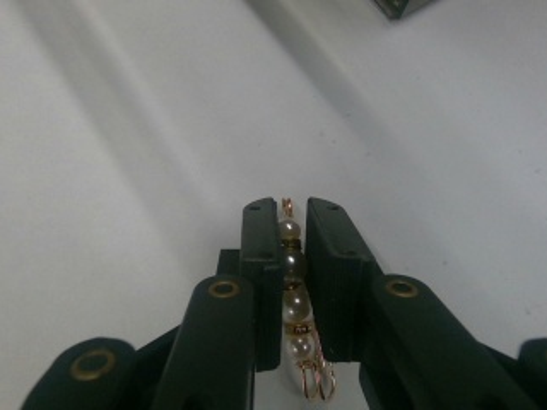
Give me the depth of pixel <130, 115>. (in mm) 124mm
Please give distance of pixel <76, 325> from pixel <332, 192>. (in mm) 88mm
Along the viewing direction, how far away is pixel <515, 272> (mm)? 120mm
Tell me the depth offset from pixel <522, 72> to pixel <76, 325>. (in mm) -34mm
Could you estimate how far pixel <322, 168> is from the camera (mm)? 124mm
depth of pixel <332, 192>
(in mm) 122mm
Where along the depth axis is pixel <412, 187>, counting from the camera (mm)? 125mm
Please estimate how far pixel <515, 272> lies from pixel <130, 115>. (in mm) 135mm
